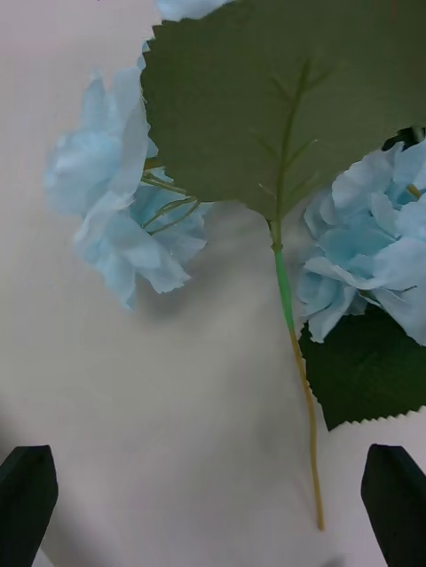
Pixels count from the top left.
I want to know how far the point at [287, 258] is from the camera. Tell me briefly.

0.221 meters, roughly.

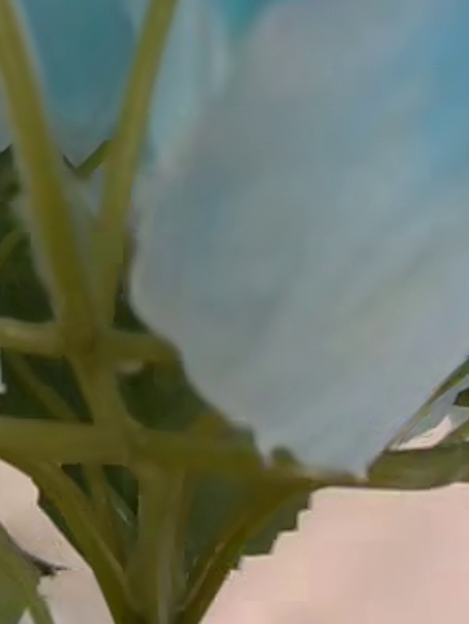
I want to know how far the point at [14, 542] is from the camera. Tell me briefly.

0.378 meters, roughly.

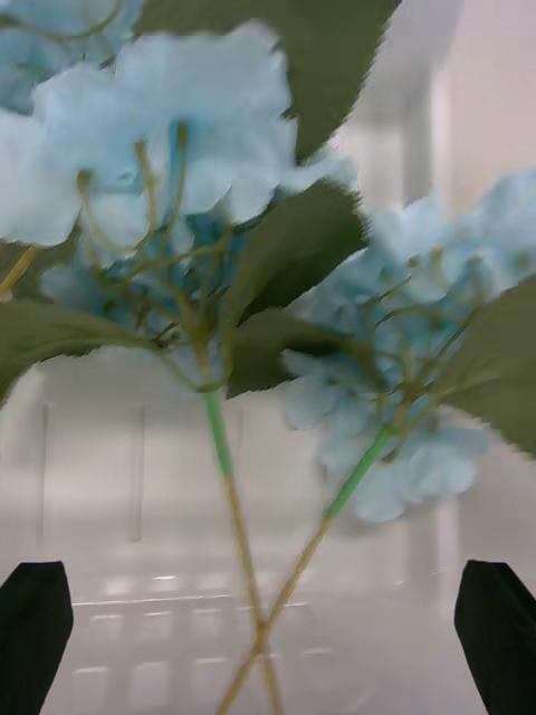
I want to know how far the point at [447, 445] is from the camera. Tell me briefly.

0.241 meters, roughly.

